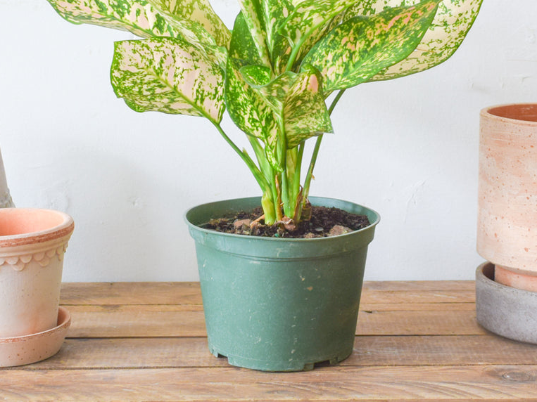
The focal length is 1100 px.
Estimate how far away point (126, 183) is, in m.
1.151
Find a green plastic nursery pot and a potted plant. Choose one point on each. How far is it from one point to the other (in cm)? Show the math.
Green plastic nursery pot: at (279, 290), depth ≈ 88.4 cm
Potted plant: at (279, 105), depth ≈ 82.7 cm
Gap across the image ≈ 15.0 cm
Depth gap = 88.4 - 82.7 = 5.7 cm
Straight-line distance = √(gap across the image² + depth gap²) = √(15.0² + 5.7²) = 16.0 cm
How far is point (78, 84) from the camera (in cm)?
113.6
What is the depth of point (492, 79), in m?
1.149
